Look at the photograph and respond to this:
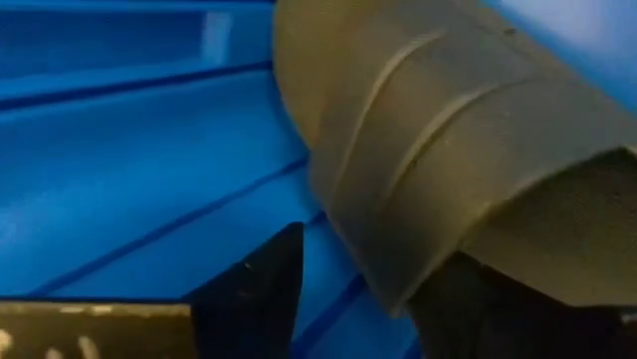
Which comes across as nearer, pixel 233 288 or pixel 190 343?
pixel 190 343

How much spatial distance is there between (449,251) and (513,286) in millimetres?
18

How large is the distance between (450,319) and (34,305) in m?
0.072

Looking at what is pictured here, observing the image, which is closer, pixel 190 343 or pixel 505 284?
pixel 190 343

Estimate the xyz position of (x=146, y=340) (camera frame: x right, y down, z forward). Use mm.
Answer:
(-20, 18, 36)

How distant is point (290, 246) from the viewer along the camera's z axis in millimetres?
84

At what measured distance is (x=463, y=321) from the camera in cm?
6.6

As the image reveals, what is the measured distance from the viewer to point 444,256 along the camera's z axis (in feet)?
0.257

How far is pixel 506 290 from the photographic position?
0.062m

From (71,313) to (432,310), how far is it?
7.3 cm

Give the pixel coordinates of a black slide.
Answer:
(437, 150)

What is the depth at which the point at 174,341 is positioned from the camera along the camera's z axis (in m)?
0.036

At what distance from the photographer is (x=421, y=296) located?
8.7 cm

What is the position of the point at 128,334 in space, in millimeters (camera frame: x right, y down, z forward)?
(-21, 17, 35)

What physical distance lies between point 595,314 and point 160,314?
0.050 metres

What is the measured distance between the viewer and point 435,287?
0.079m

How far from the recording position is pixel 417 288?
8.8cm
